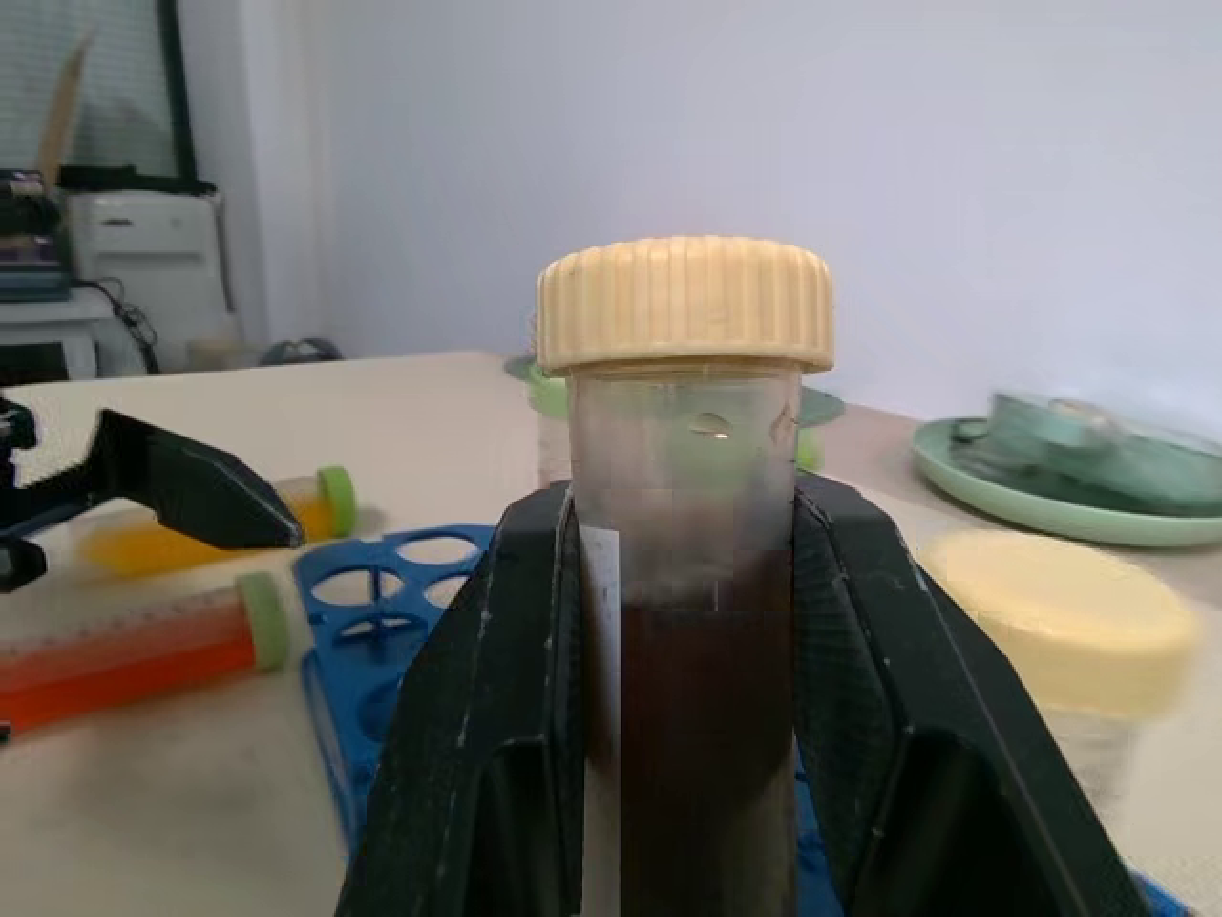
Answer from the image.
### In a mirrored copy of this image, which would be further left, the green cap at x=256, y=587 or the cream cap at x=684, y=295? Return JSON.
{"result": "the cream cap"}

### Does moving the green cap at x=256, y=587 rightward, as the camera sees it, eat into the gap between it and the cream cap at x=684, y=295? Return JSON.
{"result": "yes"}

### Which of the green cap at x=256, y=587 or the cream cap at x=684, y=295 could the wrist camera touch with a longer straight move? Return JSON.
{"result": "the green cap"}

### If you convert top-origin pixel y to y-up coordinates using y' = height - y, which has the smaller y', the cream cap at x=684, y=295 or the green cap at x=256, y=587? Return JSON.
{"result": "the green cap"}

